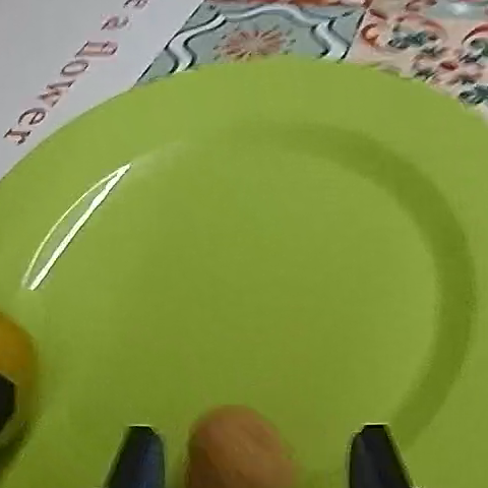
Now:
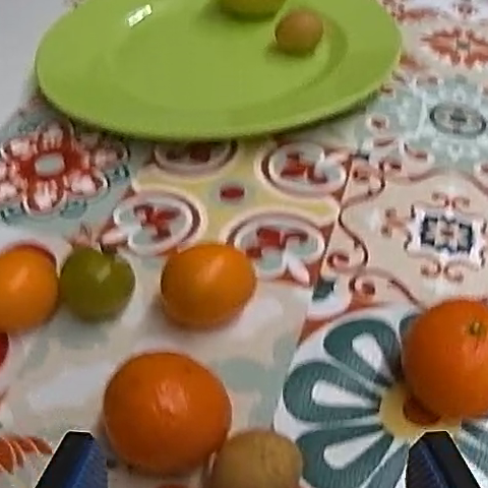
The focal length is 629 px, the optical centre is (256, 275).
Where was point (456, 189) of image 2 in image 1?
out of view
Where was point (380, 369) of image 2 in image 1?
out of view
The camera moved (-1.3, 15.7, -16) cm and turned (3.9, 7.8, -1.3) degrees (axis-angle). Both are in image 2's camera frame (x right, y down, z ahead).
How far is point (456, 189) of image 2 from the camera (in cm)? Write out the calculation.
In image 1: out of view, so can't triangulate
Depth by eye ~ 28.3 cm
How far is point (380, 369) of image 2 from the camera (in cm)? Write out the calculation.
In image 1: out of view, so can't triangulate
Depth by eye ~ 22.1 cm
